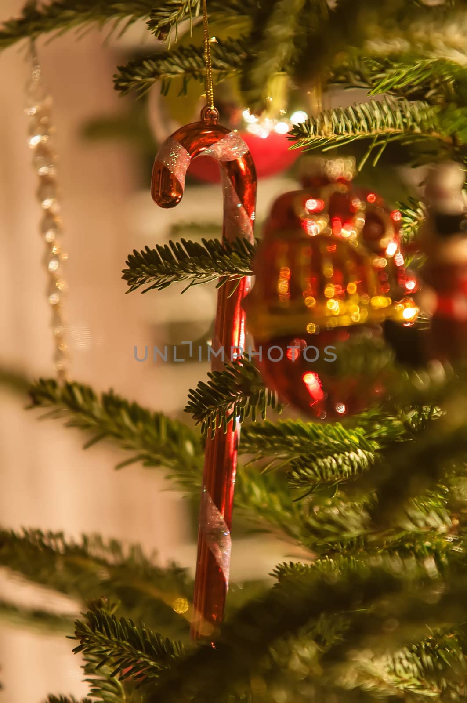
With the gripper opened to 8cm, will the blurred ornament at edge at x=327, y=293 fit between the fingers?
Yes

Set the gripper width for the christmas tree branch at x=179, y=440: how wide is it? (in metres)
Approx. 0.042m

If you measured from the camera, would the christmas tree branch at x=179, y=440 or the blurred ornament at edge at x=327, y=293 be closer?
The blurred ornament at edge

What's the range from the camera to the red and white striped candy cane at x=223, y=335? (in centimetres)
Approx. 25.4cm

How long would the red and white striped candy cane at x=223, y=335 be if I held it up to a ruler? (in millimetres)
Approx. 150mm

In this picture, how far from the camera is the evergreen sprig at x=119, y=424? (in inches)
Approx. 11.9in

